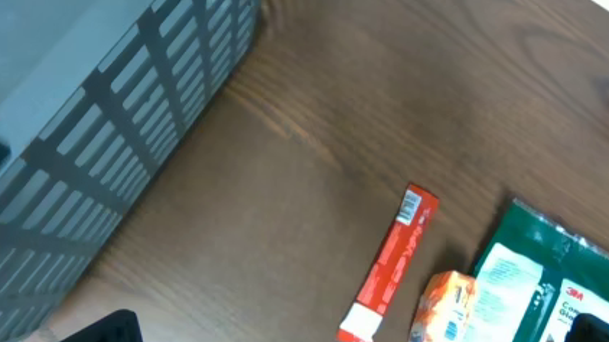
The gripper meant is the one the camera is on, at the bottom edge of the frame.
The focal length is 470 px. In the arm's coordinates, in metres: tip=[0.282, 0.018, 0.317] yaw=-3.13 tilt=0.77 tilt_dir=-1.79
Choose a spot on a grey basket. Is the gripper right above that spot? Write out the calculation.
Grey basket: at (41, 127)
Where the gripper would land: (273, 317)
Offset right in the image ≈ -0.108 m
Offset up in the image ≈ 0.074 m
Image right, in the arm's axes = (cos(yaw), sin(yaw)) = (cos(-3.13), sin(-3.13)) = (-1.000, -0.012)
Image up, in the arm's axes = (-sin(yaw), cos(yaw)) = (0.012, -1.000)
Move = offset right × image right + offset up × image up = -0.108 × (-1.000, -0.012) + 0.074 × (0.012, -1.000) = (0.109, -0.073) m
Target = tip + move = (0.282, 0.018) + (0.109, -0.073) = (0.391, -0.055) m
Distance to move = √(0.109² + (-0.073)²) = 0.131 m
Lined up (within 0.02 m)? 0.131 ≥ 0.02, so no
